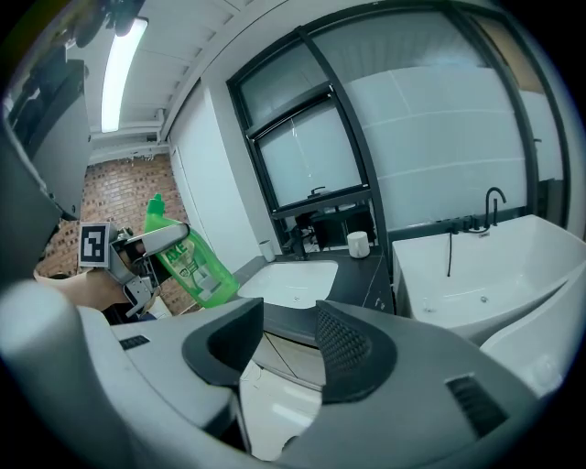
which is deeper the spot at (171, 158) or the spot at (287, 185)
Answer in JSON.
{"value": "spot at (171, 158)"}
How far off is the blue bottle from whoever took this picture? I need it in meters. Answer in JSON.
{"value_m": null}
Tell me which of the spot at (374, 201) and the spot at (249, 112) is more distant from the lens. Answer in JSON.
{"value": "spot at (249, 112)"}
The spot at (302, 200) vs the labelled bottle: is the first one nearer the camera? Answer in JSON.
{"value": false}
